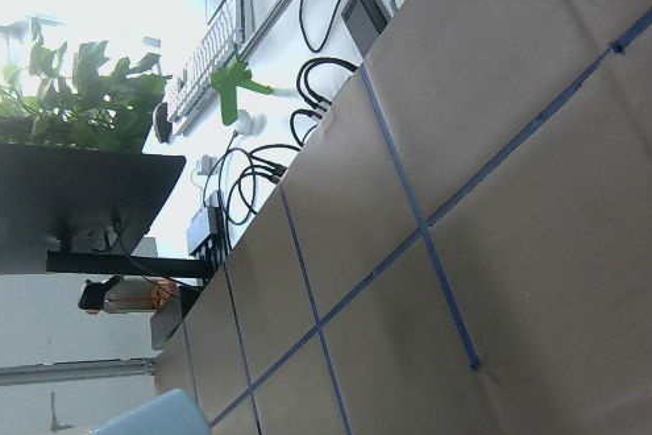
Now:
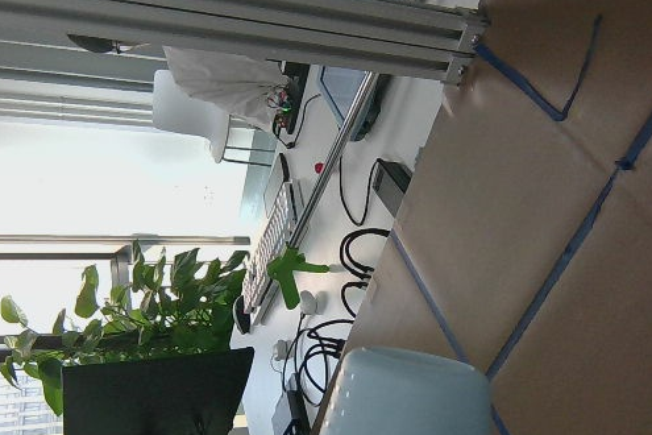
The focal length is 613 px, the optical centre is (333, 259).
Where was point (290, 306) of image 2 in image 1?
[226, 122]
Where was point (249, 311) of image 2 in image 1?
[172, 120]
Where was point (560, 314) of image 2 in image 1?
[517, 173]
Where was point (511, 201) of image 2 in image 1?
[496, 59]
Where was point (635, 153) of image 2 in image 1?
[629, 38]
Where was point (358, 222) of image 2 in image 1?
[315, 48]
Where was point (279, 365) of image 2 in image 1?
[201, 180]
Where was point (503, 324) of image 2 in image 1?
[460, 174]
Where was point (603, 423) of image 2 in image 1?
[532, 270]
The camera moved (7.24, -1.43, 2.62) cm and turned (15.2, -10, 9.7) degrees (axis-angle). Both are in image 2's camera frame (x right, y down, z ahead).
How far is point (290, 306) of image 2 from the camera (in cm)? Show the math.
In image 1: (226, 122)
Lens distortion: small
Corrected for the turn = (226, 122) rotated by (-15.2, 10, -9.7) degrees = (328, 298)
Disparity in x = 328 − 290 = 38 px
Pixels from centre = 328 − 333 = -5 px
Depth = (focal length × move right − pixels from centre × move ahead) ÷ disparity = (613 × 7.24 − (-5) × 2.62) ÷ 38 = (4438.12 − (-13.1)) ÷ 38 = 4451.22 ÷ 38 = 117.1 cm
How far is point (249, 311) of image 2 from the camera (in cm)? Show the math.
In image 1: (172, 120)
Lens distortion: small
Corrected for the turn = (172, 120) rotated by (-15.2, 10, -9.7) degrees = (278, 305)
Disparity in x = 278 − 249 = 29 px
Pixels from centre = 278 − 333 = -55 px
Depth = (focal length × move right − pixels from centre × move ahead) ÷ disparity = (613 × 7.24 − (-55) × 2.62) ÷ 29 = (4438.12 − (-144.1)) ÷ 29 = 4582.22 ÷ 29 = 158.0 cm
